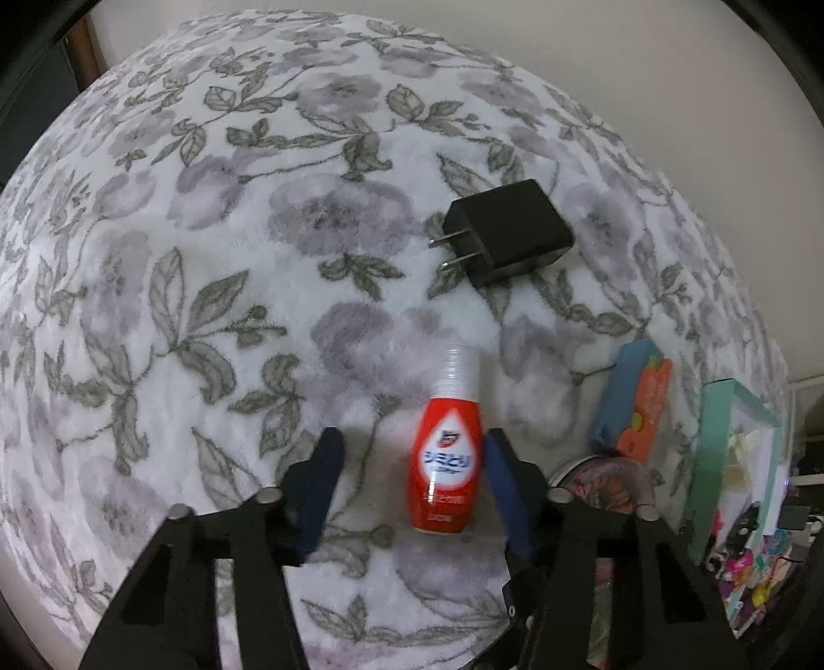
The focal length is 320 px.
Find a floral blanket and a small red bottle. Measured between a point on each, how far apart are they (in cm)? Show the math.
Floral blanket: at (221, 280), depth ≈ 13.0 cm
Small red bottle: at (447, 450), depth ≈ 11.5 cm
Gap in the image plane ≈ 12.7 cm
Depth gap = 13.0 - 11.5 = 1.5 cm
Straight-line distance = √(gap in the image plane² + depth gap²) = √(12.7² + 1.5²) = 12.8 cm
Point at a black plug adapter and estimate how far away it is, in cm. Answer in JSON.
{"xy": [504, 231], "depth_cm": 13.1}
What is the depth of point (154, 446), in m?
0.109
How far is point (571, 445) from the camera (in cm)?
14.5
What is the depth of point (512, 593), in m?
0.100
